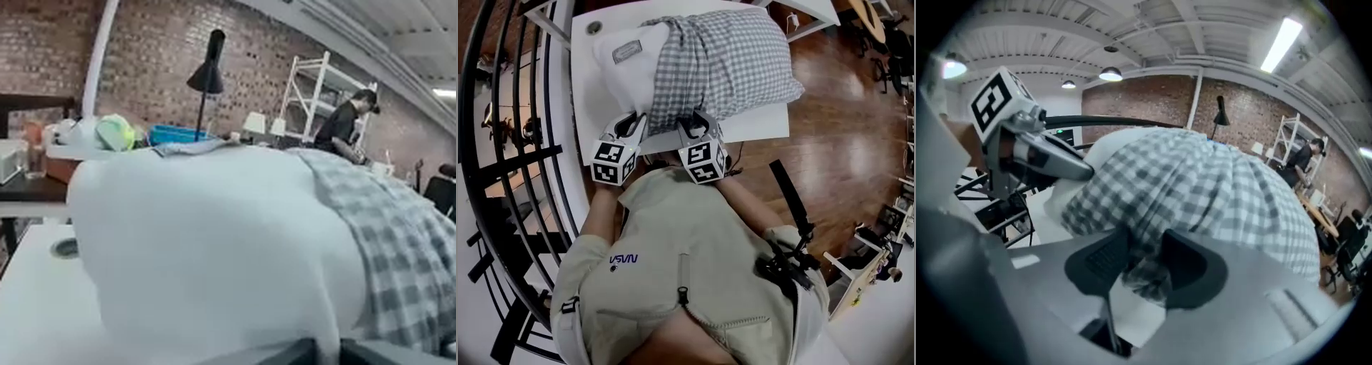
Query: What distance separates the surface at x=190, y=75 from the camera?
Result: Close to 2.82m.
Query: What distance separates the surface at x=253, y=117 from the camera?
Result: 2.39m.
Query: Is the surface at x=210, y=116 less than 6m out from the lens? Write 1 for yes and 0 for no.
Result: 1
